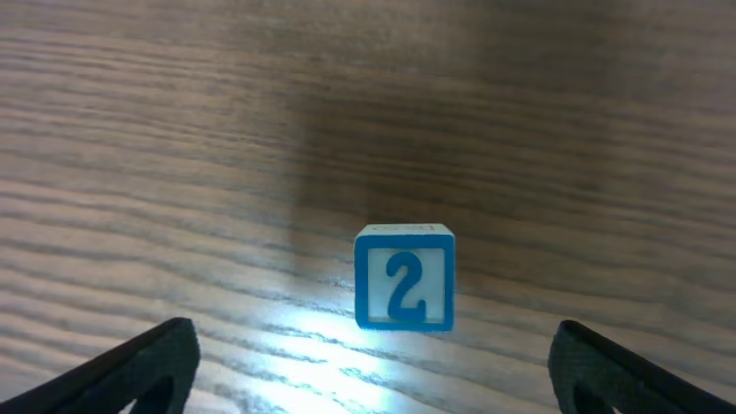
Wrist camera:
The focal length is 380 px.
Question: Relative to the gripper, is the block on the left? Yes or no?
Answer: no

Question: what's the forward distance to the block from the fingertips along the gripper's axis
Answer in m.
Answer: 0.020 meters

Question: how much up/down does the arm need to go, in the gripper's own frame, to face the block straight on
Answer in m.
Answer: up by 0.013 meters

